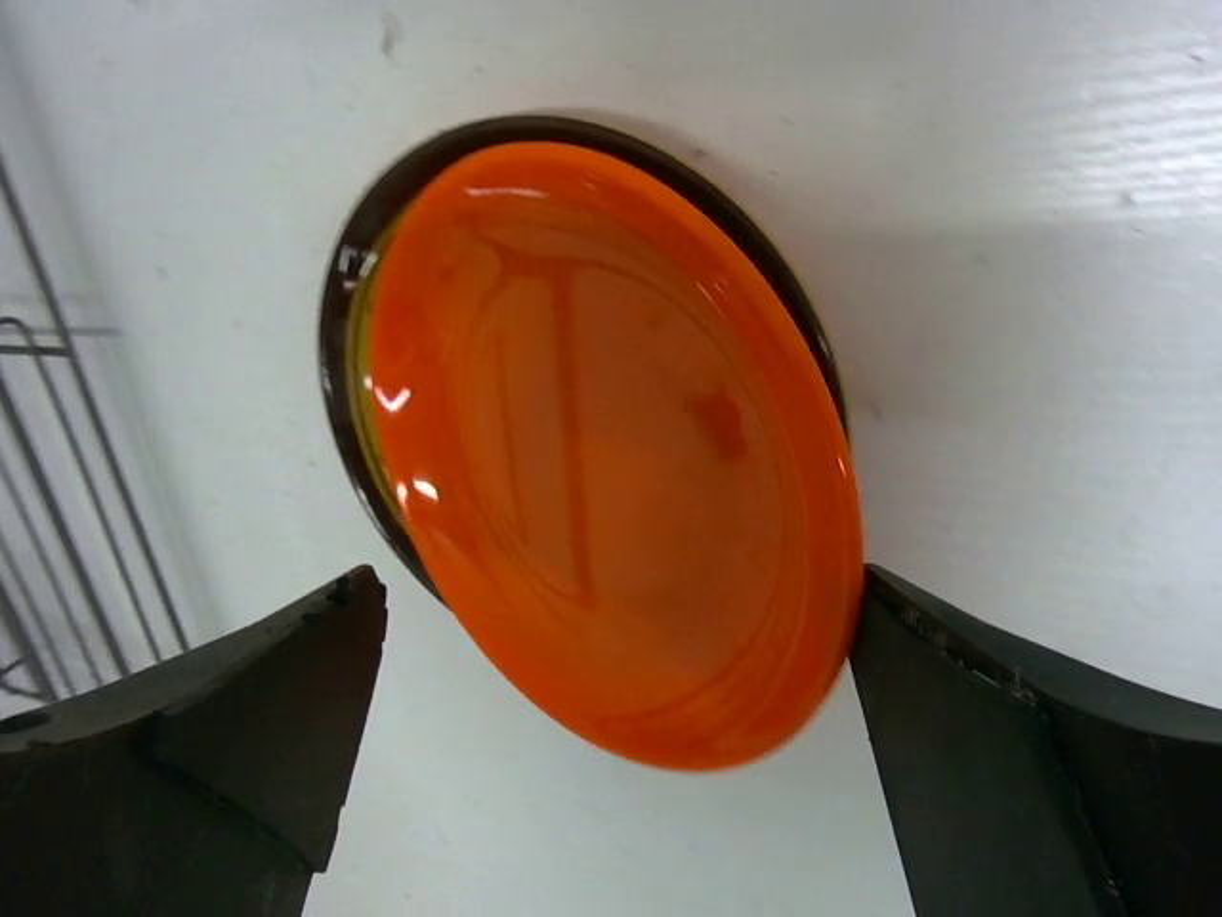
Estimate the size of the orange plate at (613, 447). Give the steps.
True size ≈ 14.3 cm
Opposite edges: (467, 158), (763, 751)
Size in the image = √((763 − 467)² + (751 − 158)²) = 663 px
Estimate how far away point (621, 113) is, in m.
0.17
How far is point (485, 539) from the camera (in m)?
0.21
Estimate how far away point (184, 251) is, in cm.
24.4
